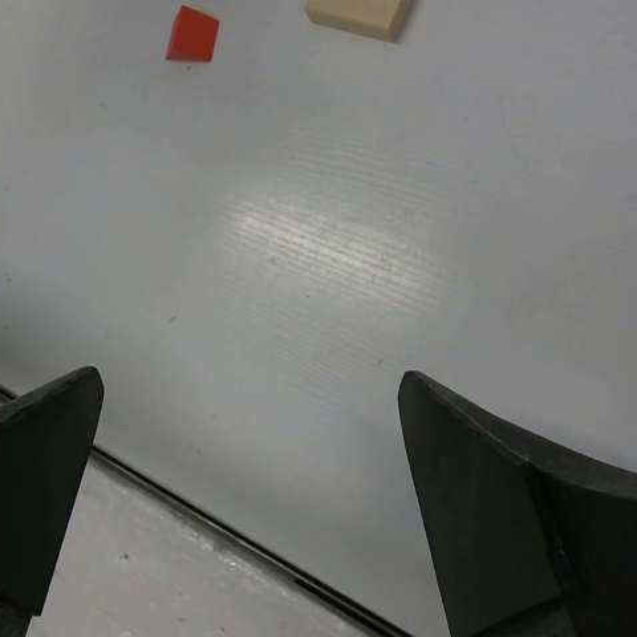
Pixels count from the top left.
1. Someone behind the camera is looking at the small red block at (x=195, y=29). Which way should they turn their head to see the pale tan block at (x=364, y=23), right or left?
right
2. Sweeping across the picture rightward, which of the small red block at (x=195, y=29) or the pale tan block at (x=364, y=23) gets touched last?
the pale tan block
